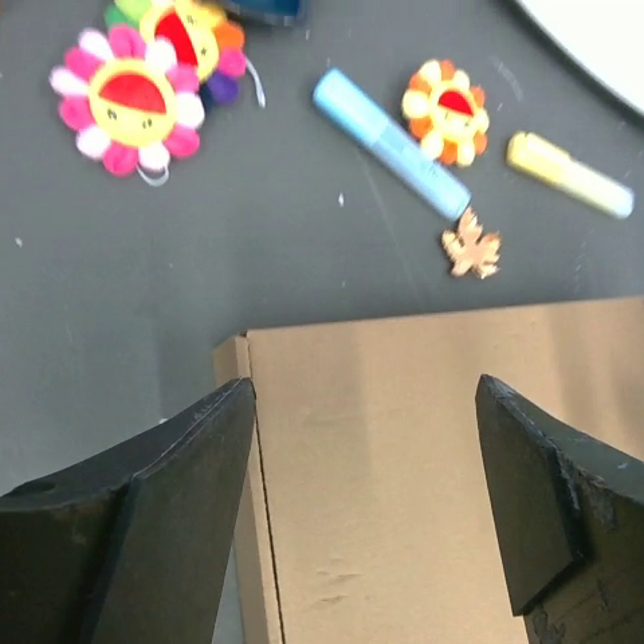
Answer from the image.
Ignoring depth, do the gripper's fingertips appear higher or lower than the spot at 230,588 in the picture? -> The gripper's fingertips are higher in the picture.
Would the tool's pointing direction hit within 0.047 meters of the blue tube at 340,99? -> Yes.
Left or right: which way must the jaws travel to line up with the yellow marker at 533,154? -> Right, no doubt.
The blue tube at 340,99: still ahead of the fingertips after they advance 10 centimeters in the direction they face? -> Yes.
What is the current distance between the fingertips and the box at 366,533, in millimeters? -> It measures 105 millimeters.
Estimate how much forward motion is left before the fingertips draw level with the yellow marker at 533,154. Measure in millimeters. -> Looks like 247 millimeters.
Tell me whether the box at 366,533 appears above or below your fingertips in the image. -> In the image, the box at 366,533 is below the fingertips.
